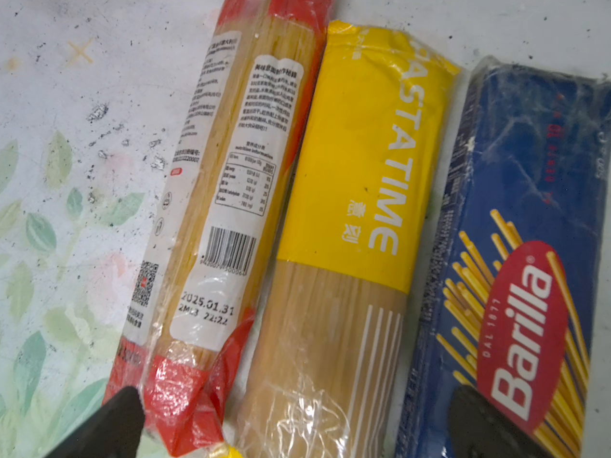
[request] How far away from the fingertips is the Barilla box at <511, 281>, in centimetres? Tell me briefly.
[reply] Approximately 11.8 centimeters.
